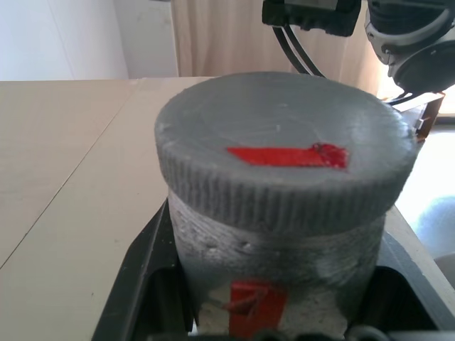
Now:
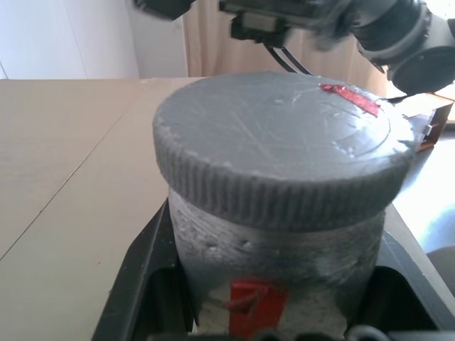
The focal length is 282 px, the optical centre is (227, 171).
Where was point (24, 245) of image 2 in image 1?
[13, 266]
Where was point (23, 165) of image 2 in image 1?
[9, 176]
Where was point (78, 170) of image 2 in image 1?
[69, 180]
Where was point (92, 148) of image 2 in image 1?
[82, 156]
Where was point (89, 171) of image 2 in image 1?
[81, 181]
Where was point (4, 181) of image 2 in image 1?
out of view
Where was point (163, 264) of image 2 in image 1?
on the gripper
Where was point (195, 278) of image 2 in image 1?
on the gripper
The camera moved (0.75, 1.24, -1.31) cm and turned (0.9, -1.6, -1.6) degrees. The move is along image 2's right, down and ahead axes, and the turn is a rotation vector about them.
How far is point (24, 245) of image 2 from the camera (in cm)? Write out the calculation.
In image 1: (13, 266)
Lens distortion: small
With the camera's turn undone = (13, 266) rotated by (-0.9, 1.6, 1.6) degrees = (22, 263)
Parallax in y = 263 − 245 = 18 px
Pixels from centre = 263 − 171 = 92 px
Depth = (focal length × move down − pixels from centre × move ahead) ÷ parallax = (282 × 1.24 − 92 × (-1.31)) ÷ 18 = (349.68 − (-120.52)) ÷ 18 = 470.2 ÷ 18 = 26.1 cm
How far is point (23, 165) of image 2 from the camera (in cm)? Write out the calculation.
In image 1: (9, 176)
Lens distortion: too large to triangulate
Depth ≈ 37.8 cm
